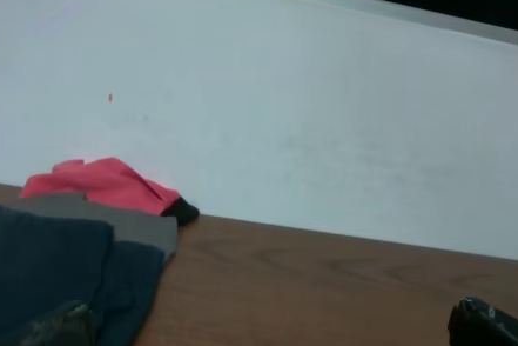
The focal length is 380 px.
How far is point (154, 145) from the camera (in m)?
0.592
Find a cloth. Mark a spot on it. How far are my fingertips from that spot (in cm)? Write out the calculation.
Where the fingertips would meet: at (270, 319), depth ~ 9.5 cm
Cloth: at (143, 228), depth ~ 50.9 cm
Forward = object depth - fingertip depth = 50.9 - 9.5 = 41.4 cm
Right of the fingertips ~ -17.3 cm
Down from the fingertips ~ 2.6 cm
Distance = sqrt(forward**2 + right**2 + down**2) = sqrt(41.4**2 + (-17.3)**2 + 2.6**2) = 44.9 cm
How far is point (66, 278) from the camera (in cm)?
37.6
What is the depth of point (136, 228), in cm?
50.3
